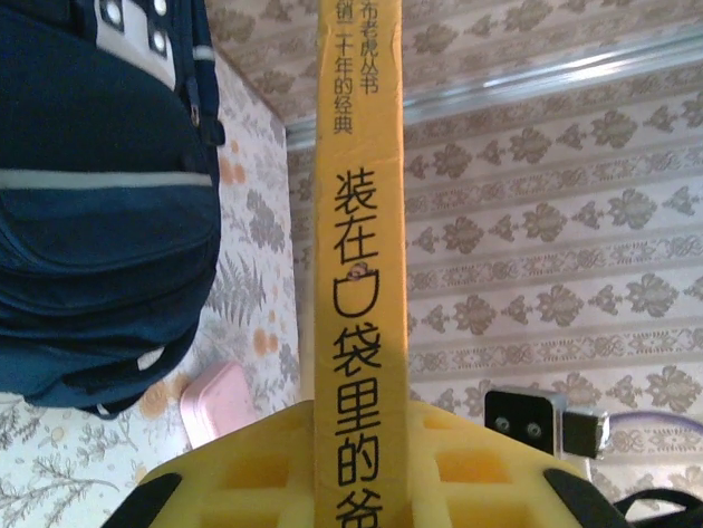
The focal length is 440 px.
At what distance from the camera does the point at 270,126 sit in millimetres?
750

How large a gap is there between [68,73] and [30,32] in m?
0.028

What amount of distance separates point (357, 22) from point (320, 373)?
52 mm

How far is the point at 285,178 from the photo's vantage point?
0.780 meters

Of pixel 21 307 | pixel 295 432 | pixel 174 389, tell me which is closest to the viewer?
pixel 295 432

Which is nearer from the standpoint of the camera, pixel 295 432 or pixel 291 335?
pixel 295 432

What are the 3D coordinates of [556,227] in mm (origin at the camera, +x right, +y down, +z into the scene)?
(344, -62, 726)

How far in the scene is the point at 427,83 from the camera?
77.7 cm

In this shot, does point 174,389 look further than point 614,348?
No

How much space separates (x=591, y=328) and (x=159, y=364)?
0.637m

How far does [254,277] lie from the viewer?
61.9 centimetres

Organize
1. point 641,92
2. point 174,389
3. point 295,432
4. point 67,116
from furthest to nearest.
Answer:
point 641,92, point 174,389, point 67,116, point 295,432

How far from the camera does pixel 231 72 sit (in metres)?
0.638

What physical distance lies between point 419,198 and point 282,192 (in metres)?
0.247

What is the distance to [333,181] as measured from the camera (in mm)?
61

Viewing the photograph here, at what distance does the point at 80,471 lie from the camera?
1.039ft

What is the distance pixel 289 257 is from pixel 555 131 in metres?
0.512

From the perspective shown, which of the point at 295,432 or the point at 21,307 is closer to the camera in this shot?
the point at 295,432

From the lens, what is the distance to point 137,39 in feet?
1.245

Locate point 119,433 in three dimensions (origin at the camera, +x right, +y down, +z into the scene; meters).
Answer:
(-0.191, 0.140, 0.356)

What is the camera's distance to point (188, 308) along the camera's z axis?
1.186 ft

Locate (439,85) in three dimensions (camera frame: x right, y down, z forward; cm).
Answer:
(15.9, -32.5, 78.7)

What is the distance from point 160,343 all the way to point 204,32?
0.356 m
